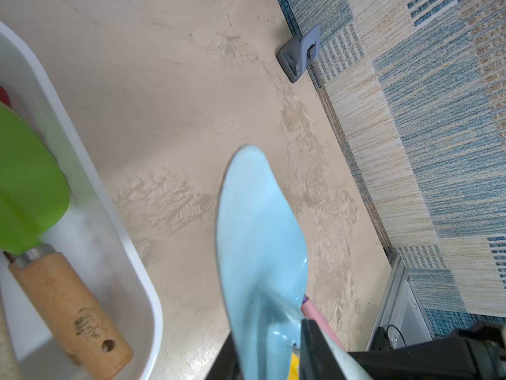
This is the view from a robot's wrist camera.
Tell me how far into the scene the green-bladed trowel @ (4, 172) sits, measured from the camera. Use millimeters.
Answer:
That's 151 mm.
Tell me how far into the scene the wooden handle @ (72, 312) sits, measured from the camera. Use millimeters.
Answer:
That's 137 mm.
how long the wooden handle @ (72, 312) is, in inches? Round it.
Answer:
Around 3 in, longest side.
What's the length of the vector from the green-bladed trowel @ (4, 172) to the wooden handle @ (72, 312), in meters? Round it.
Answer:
They're about 0.10 m apart.
